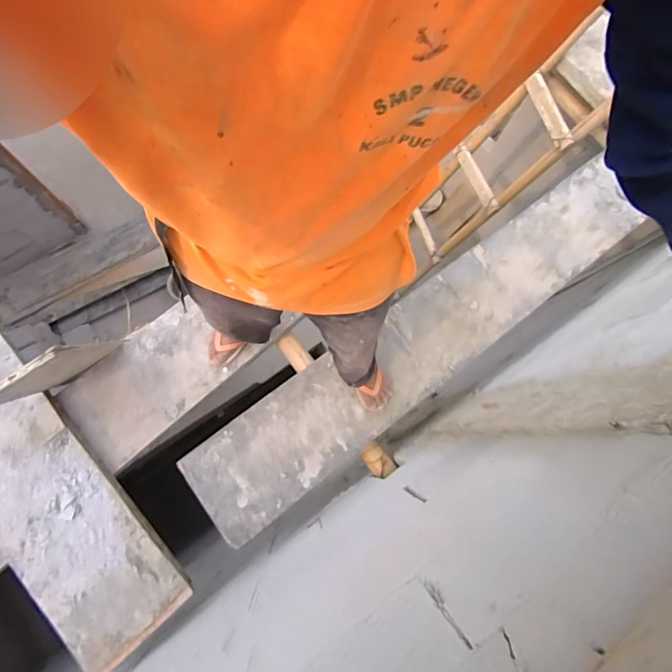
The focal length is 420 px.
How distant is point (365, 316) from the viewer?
0.66 metres

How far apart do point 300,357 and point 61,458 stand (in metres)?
0.77

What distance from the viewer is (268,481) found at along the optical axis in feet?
4.18

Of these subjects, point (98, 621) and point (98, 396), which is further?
point (98, 396)

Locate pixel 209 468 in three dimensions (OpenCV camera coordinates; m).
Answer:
(-0.380, 0.397, 1.256)

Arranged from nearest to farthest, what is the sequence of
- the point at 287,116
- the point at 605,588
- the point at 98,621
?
the point at 287,116 < the point at 605,588 < the point at 98,621

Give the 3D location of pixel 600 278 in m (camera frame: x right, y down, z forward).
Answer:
(1.481, -0.320, 2.341)

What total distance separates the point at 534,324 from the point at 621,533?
6.771 feet

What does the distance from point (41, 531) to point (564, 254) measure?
6.317 ft

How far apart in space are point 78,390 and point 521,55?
1.46 metres

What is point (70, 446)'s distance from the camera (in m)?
1.23

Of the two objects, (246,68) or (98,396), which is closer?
(246,68)

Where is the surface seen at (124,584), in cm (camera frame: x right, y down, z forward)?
(-58.0, 68.3, 115.0)

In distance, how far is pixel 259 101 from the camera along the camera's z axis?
201 mm

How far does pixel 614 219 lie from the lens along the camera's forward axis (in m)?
1.67

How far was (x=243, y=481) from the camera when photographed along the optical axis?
126.6cm

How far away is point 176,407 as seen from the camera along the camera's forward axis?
4.360 ft

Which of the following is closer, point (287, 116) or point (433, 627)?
point (287, 116)

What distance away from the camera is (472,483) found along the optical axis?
727 mm

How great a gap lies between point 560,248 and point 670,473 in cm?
135.3

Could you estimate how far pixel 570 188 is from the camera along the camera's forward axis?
1.65 m

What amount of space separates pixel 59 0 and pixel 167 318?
1.35 metres

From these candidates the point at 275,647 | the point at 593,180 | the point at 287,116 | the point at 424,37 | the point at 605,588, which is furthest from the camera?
the point at 593,180
